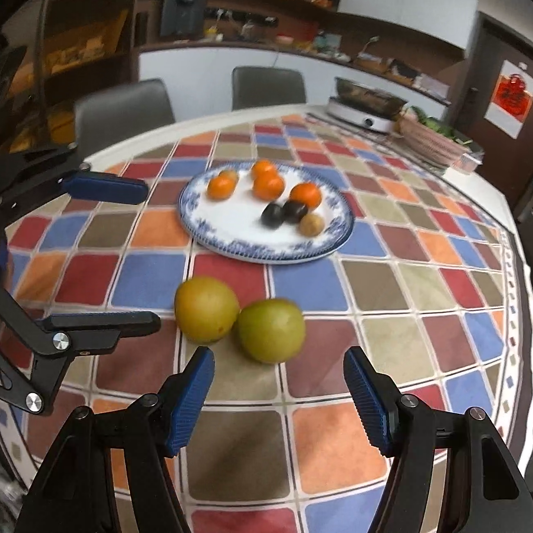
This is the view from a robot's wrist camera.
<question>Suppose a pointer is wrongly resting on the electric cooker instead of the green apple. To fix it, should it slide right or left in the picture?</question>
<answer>left</answer>
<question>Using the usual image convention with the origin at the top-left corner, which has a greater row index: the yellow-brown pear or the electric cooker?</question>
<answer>the yellow-brown pear</answer>
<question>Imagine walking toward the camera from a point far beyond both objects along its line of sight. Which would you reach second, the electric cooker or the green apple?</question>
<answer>the green apple</answer>
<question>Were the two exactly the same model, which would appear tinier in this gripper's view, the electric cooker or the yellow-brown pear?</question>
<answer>the electric cooker</answer>
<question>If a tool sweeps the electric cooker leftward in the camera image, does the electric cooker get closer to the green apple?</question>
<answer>yes</answer>
